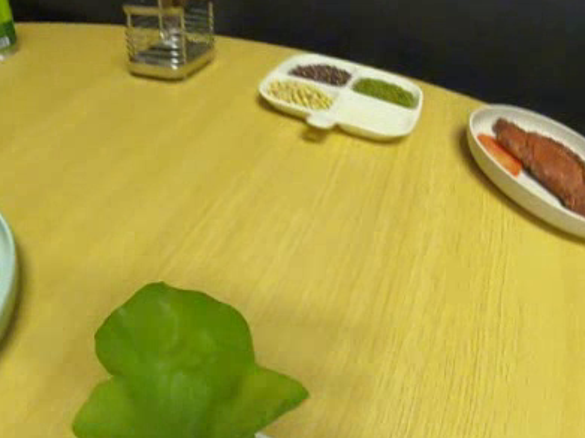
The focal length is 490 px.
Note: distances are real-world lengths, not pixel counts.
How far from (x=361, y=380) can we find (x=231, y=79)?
41.9cm

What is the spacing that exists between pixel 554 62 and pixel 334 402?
1.998 feet

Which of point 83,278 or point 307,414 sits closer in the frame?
point 307,414

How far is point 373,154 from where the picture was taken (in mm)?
435

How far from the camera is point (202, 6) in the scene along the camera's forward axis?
0.518m

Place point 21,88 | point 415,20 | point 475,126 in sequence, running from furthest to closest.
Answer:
point 415,20 > point 21,88 > point 475,126

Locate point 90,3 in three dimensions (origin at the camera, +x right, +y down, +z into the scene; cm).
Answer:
(-30.2, -42.8, 69.3)

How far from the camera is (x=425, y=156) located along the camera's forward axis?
44.2 cm

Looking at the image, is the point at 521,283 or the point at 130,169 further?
the point at 130,169

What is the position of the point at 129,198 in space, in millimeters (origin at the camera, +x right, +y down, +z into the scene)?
(-125, -22, 369)

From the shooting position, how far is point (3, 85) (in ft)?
1.751

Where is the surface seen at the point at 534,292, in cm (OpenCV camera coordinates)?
(18.0, 5.1, 32.6)

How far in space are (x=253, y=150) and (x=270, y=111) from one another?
81 mm

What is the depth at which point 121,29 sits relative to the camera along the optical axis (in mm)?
702

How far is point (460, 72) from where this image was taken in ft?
2.097

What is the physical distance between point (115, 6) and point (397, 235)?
0.633 metres

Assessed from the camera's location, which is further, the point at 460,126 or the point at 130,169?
the point at 460,126

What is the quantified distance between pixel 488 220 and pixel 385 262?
113 mm

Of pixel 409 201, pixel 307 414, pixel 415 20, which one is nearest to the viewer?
pixel 307 414

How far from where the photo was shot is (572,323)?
30.9cm

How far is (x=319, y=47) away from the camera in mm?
672

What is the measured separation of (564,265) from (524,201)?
0.236 ft

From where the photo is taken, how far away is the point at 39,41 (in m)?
0.666
